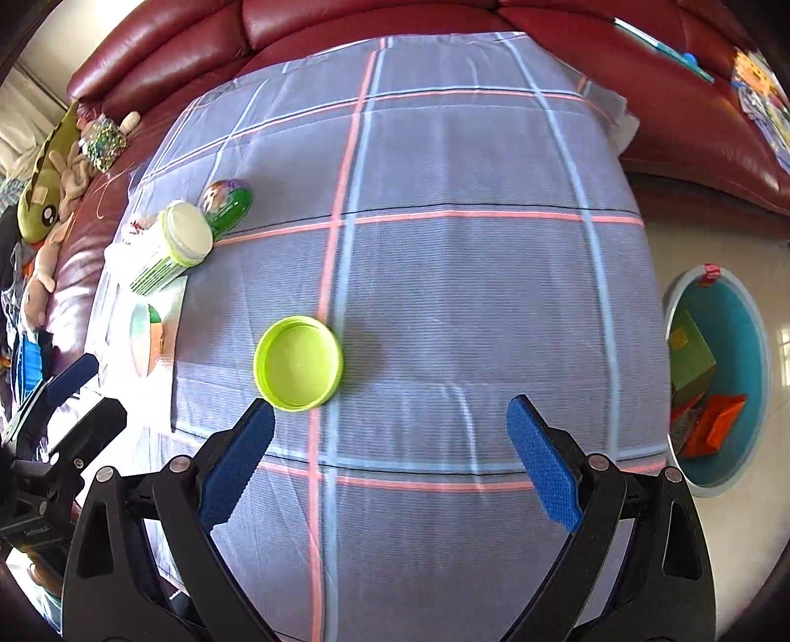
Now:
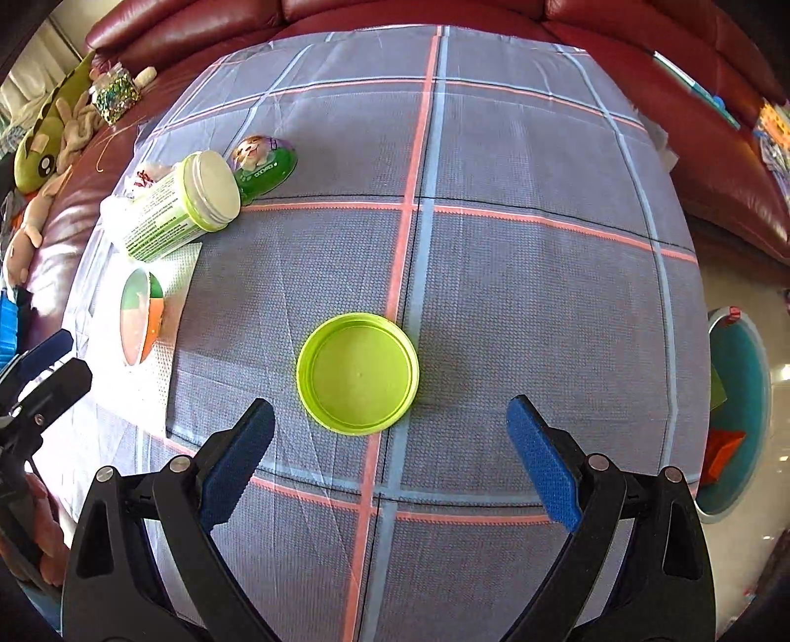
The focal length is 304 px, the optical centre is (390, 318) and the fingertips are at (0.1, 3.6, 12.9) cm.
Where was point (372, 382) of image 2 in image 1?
[308, 369]
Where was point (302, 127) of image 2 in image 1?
[256, 165]
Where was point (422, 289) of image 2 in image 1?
[345, 290]
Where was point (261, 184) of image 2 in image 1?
[226, 222]
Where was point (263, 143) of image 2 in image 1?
[223, 188]
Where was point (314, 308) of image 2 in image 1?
[267, 317]
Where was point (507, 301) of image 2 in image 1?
[418, 291]
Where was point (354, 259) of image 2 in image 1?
[295, 273]
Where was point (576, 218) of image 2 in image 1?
[491, 203]
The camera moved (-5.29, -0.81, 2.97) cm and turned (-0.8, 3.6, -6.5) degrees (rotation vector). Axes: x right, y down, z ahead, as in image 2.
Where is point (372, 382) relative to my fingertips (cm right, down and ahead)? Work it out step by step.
In image 1: (308, 369)
Lens distortion: small
With the camera's turn undone = (308, 369) rotated by (0.8, -3.6, 6.5) degrees = (282, 355)
Parallax in x = 282 − 372 = -90 px
Pixels from centre = 282 − 390 = -108 px
Depth = (focal length × move right − pixels from centre × move ahead) ÷ parallax = (304 × (-5.29) − (-108) × 2.97) ÷ (-90) = (-1608.16 − (-320.76)) ÷ (-90) = -1287.4 ÷ (-90) = 14.3 cm
Right of the camera = (x − centre x) × depth ÷ focal length = (372 − 390) × 14.3 ÷ 304 = -0.8 cm
Down from the camera = (y − centre y) × depth ÷ focal length = (382 − 318) × 14.3 ÷ 304 = 3.0 cm
From the fingertips = (right, down, depth) − fingertips = (-0.8, 3.0, 14.3) − (0.1, 3.6, 12.9) = (-0.9, -0.6, 1.4) cm
Is that point where the fingertips would close? maybe
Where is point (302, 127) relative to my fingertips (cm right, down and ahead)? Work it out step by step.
In image 1: (256, 165)
Lens distortion: too large to triangulate
Estimated depth ≈ 20.3 cm
Right of the camera ≈ -7.1 cm
Down from the camera ≈ -15.4 cm
From the fingertips = (right, down, depth) − fingertips = (-7.1, -15.4, 20.3) − (0.1, 3.6, 12.9) = (-7.2, -19.0, 7.4) cm
Is that point where the fingertips would close? no
